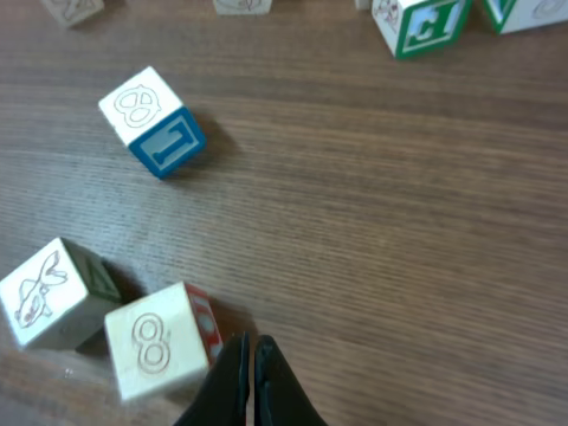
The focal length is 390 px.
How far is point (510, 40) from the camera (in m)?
0.17
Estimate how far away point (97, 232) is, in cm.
17.9
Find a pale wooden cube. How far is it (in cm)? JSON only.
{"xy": [58, 295], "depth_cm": 13.7}
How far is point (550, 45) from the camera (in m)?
0.17
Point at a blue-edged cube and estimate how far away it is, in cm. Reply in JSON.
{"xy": [144, 111], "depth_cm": 15.9}
